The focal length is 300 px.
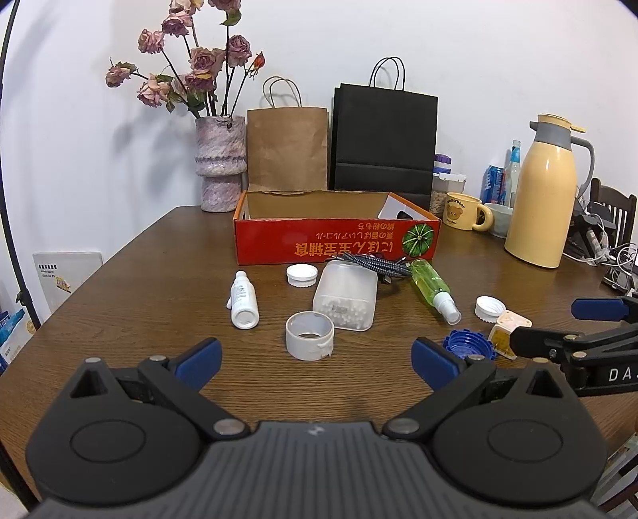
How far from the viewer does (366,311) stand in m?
0.294

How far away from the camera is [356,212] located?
66.4cm

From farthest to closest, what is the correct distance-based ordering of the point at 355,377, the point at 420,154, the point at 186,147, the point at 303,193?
the point at 186,147 → the point at 420,154 → the point at 303,193 → the point at 355,377

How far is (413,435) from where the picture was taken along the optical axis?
0.182ft

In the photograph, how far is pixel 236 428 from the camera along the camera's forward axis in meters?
0.058

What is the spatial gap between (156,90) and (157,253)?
0.350 m

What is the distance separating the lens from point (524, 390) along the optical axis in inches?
2.50

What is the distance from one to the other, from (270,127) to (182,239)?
1.199 feet

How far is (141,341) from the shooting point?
26.1 cm

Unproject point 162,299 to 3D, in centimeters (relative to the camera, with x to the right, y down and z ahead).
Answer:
(-19.5, 4.1, 33.8)

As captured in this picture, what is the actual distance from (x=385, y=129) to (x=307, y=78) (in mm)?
258

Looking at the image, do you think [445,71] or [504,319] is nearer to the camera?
[504,319]

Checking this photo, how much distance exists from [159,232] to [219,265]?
0.236 metres

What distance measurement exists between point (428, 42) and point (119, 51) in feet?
3.013

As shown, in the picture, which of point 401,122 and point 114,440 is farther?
point 401,122

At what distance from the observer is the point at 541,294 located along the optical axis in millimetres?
386

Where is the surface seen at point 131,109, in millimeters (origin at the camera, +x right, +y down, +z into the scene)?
(-549, -461, 661)

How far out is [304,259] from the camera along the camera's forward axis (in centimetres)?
44.6

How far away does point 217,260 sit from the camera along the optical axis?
44.7cm

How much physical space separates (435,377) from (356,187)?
2.105 ft

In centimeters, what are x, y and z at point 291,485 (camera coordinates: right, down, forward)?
(-0.5, 3.9, 4.2)

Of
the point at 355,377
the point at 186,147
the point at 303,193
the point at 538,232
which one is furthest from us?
the point at 186,147
